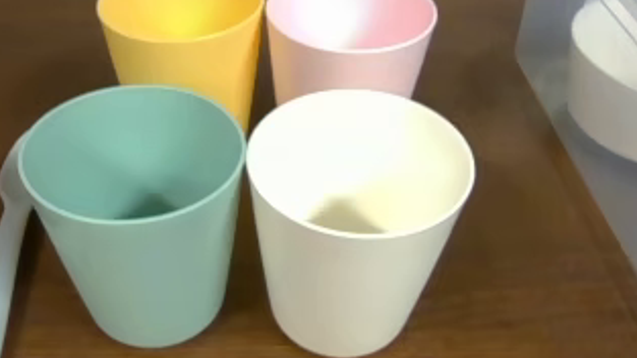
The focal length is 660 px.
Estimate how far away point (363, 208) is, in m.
0.277
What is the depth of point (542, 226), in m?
0.320
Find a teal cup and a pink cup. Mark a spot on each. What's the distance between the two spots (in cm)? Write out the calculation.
Teal cup: pixel (133, 151), depth ≈ 27.0 cm
Pink cup: pixel (351, 17), depth ≈ 33.1 cm
Gap across the image ≈ 12.3 cm
Depth gap = 33.1 − 27.0 = 6.1 cm
Straight-line distance = √(gap across the image² + depth gap²) = √(12.3² + 6.1²) = 13.7 cm
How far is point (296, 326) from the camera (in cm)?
25.9
